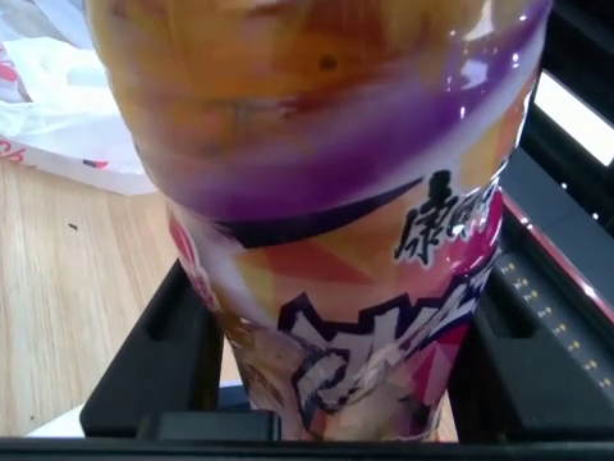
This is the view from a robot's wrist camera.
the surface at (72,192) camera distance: 282 millimeters
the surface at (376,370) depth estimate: 77 millimeters
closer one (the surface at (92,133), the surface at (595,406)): the surface at (595,406)
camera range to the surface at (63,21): 396 millimeters
